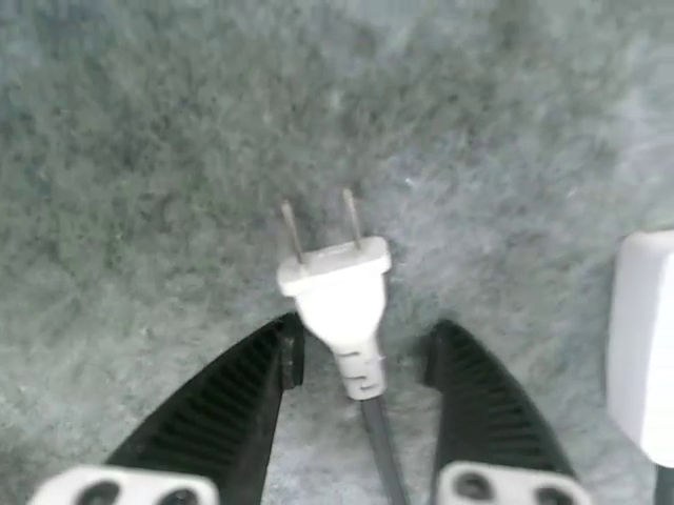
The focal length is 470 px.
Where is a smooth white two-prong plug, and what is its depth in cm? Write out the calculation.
Position in the image: (335, 286)
Edge pixels: (282, 292), (385, 296)
Apparent size = √((385 - 282)² + (296 - 292)²) = 103 px
True size ≈ 2.5 cm
Distance from the camera = focal length × true size / apparent size = 470 × 2.5 / 103 = 11.4 cm
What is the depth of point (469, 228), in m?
0.113
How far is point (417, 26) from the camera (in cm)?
9.6
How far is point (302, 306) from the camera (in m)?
0.113
